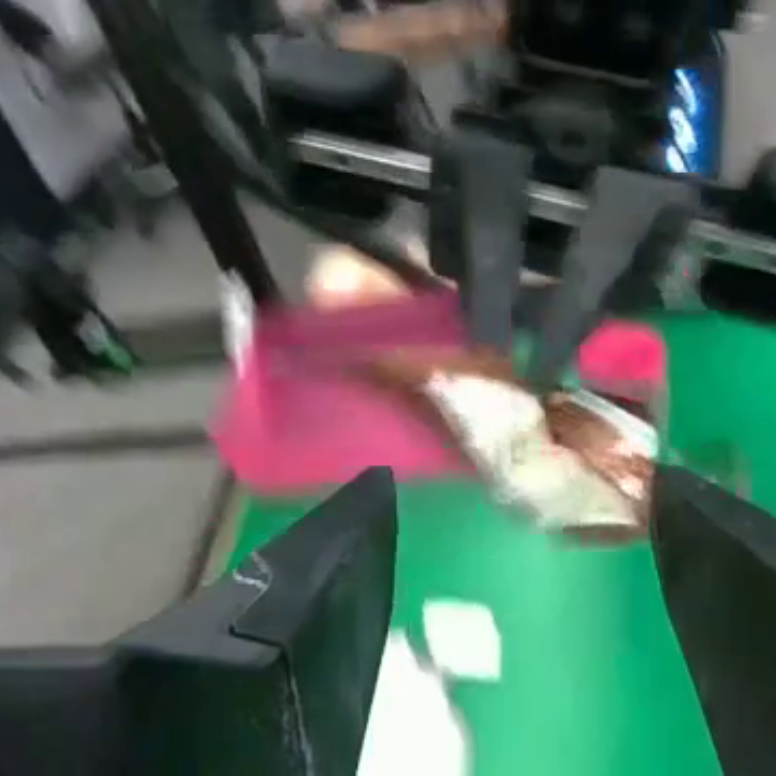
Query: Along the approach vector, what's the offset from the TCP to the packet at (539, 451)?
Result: 4.7 centimetres
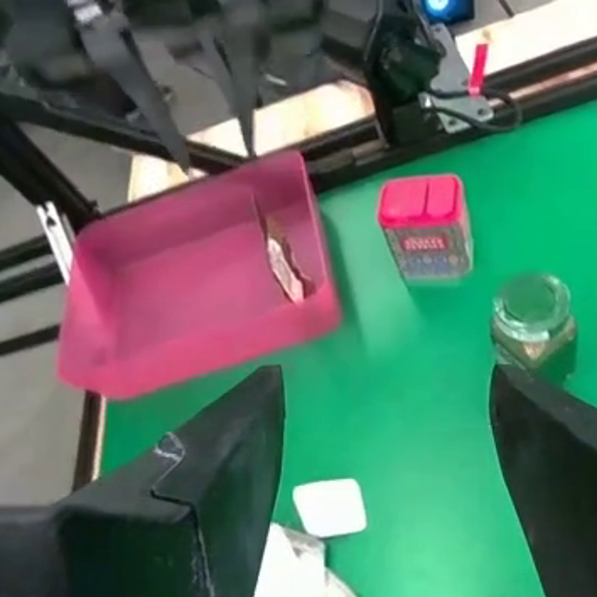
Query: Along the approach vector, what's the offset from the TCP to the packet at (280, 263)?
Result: 33.6 centimetres
